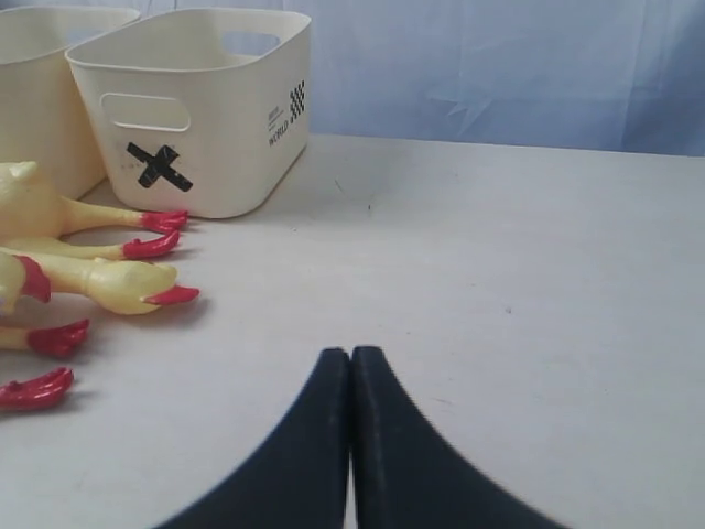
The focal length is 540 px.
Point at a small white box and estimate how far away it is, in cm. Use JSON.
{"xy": [199, 120], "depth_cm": 44.8}
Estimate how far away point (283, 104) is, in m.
0.537
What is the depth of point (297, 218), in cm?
51.4
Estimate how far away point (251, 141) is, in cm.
48.3
